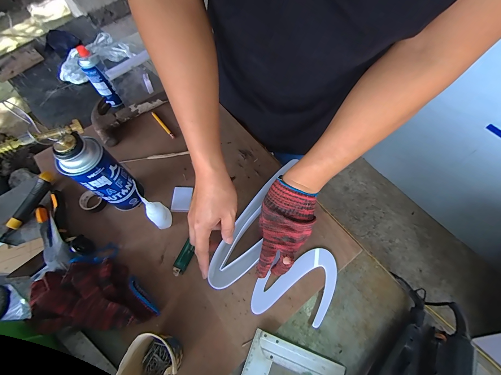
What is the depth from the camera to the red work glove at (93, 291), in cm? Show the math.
Edges: (29, 320), (156, 306)
Real size across the line of sight: about 21.2 cm
Size in the image = sqrt((156 - 29)^2 + (320 - 306)^2) = 128 px
Focal length: about 240 px
Depth = focal length * real size / size in the image = 240 * 21.2 / 128 = 39.8 cm
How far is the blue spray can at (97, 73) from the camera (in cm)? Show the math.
Edges: (78, 45), (114, 107)
Real size across the line of sight: about 22.9 cm
Size in the image = sqrt((114 - 78)^2 + (107 - 45)^2) = 72 px
Depth = focal length * real size / size in the image = 240 * 22.9 / 72 = 76.3 cm
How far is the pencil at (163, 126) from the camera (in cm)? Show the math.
Edges: (151, 111), (174, 138)
Real size across the line of sight: about 8.2 cm
Size in the image = sqrt((174 - 151)^2 + (138 - 111)^2) = 35 px
Depth = focal length * real size / size in the image = 240 * 8.2 / 35 = 56.2 cm
